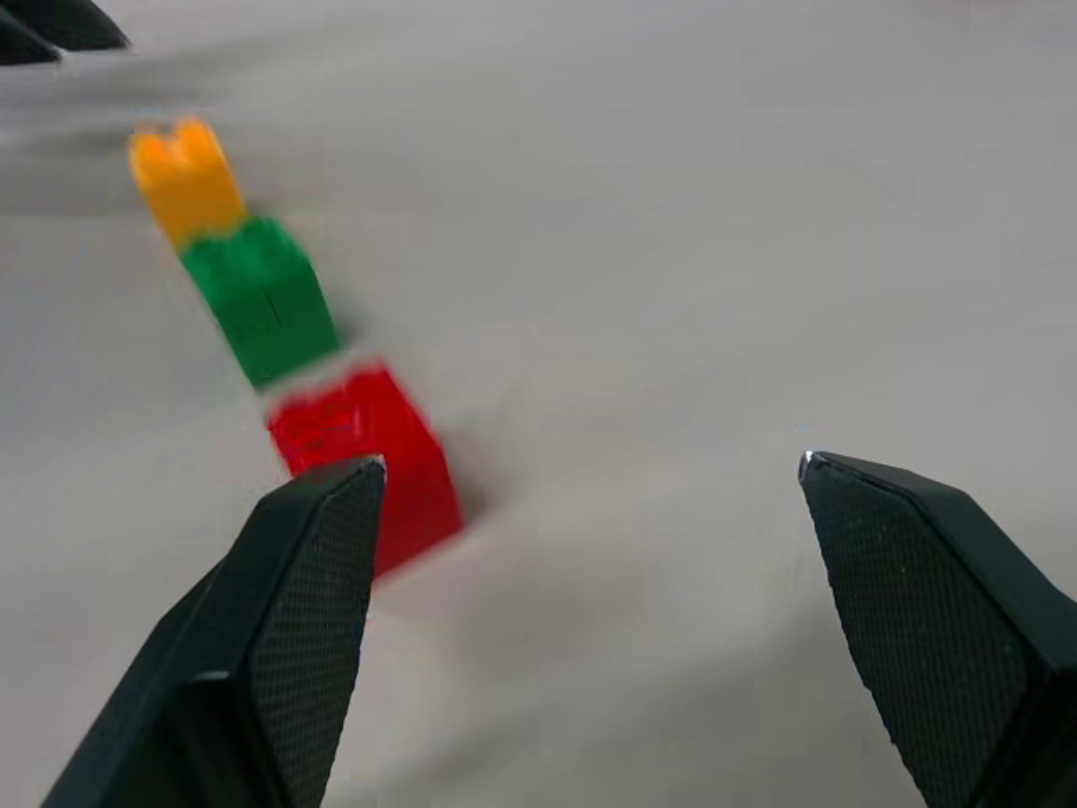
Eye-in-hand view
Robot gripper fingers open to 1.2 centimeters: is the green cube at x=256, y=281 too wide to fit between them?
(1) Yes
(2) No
(1)
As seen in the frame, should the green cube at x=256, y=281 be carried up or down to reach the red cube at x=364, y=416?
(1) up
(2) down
(2)
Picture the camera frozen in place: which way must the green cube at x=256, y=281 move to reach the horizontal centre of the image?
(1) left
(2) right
(2)
